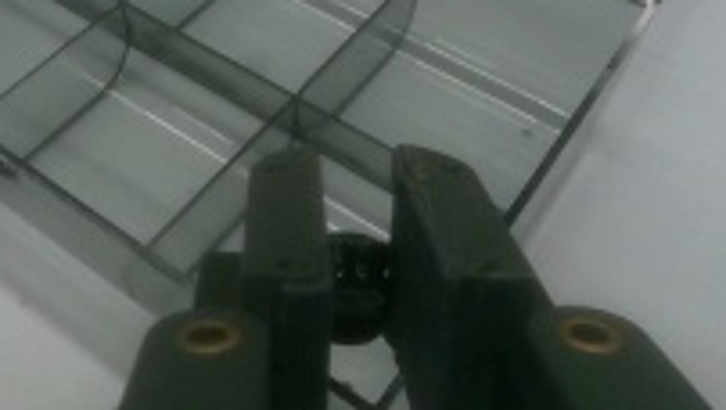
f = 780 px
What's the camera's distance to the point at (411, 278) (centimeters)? 8.8 centimeters.
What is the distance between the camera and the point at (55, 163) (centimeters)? 20.3 centimeters.
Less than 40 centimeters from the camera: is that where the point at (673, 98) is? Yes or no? Yes.
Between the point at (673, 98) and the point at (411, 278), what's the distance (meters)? 0.173 meters.
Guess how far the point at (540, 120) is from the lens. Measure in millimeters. 224 millimeters.
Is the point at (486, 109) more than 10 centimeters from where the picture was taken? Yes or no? Yes.
